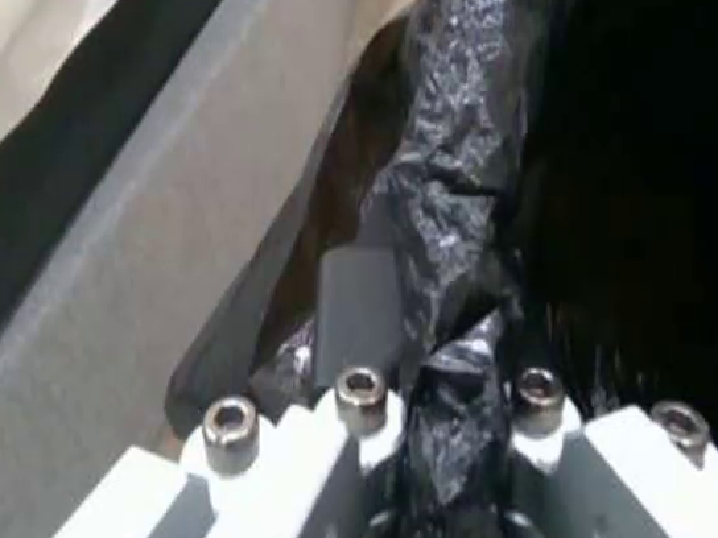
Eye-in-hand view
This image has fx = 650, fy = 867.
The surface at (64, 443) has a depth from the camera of 16.2 in.
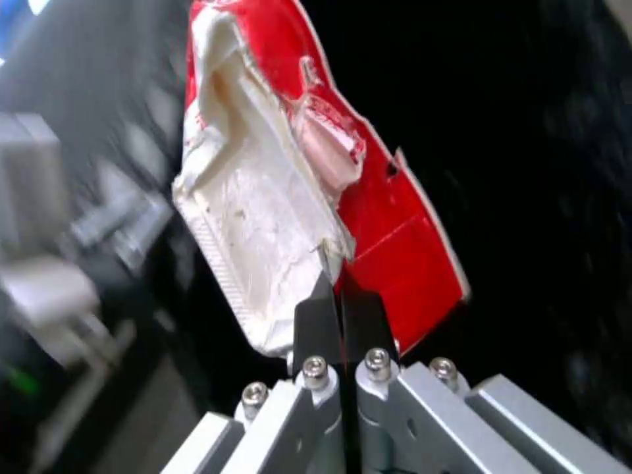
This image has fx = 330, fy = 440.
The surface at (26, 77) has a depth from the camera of 14.4 in.
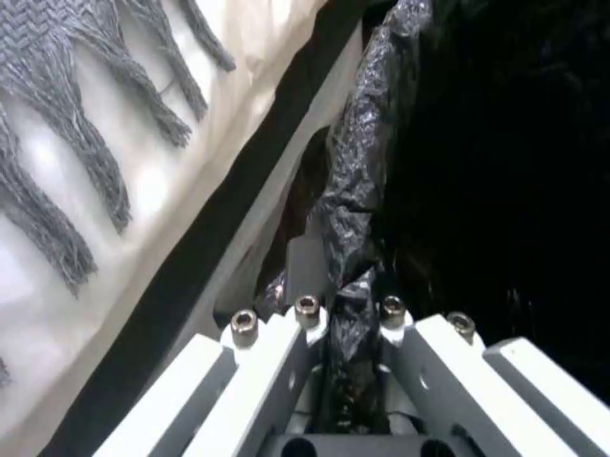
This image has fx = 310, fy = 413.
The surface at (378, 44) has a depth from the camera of 5.0 in.
